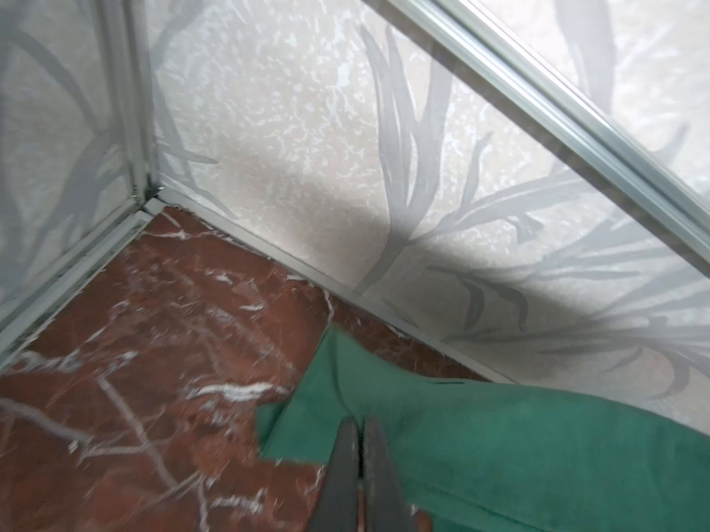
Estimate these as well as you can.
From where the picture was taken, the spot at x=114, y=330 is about 14 inches away.
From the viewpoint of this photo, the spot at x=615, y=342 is 19 inches away.
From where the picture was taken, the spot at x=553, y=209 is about 14 inches away.
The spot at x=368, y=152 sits 14 inches from the camera.
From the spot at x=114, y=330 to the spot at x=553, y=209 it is 21 inches.
